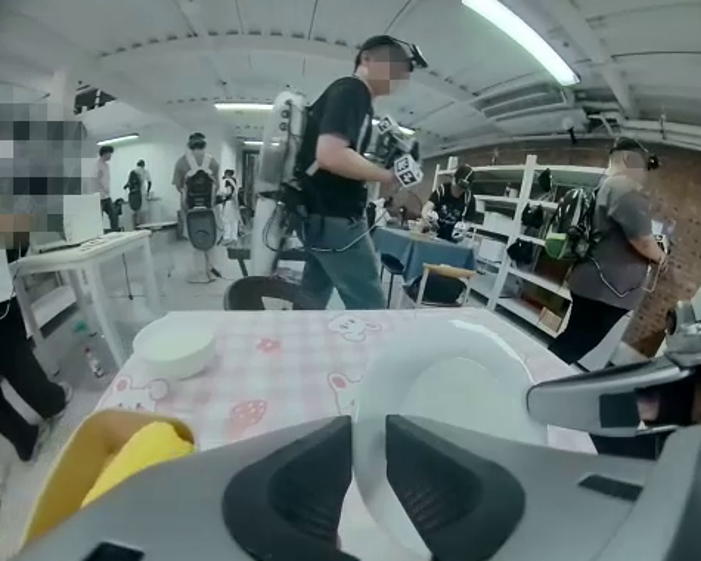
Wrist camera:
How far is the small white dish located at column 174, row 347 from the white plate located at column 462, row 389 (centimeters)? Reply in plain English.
The small white dish located at column 174, row 347 and the white plate located at column 462, row 389 are 28 centimetres apart.
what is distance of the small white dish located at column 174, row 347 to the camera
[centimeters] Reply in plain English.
The small white dish located at column 174, row 347 lies at roughly 21 centimetres from the camera.
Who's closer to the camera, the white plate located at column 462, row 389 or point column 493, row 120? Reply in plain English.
Between the white plate located at column 462, row 389 and point column 493, row 120, the lens is nearest to the white plate located at column 462, row 389.
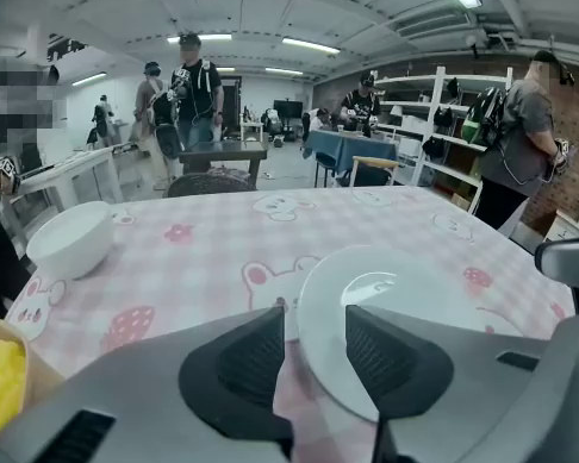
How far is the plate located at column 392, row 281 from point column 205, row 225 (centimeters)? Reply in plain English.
The plate located at column 392, row 281 and point column 205, row 225 are 22 centimetres apart.
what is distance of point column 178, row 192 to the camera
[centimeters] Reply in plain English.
Point column 178, row 192 lies at roughly 57 centimetres from the camera.
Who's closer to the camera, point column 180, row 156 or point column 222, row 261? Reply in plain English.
Between point column 180, row 156 and point column 222, row 261, the lens is nearest to point column 222, row 261.
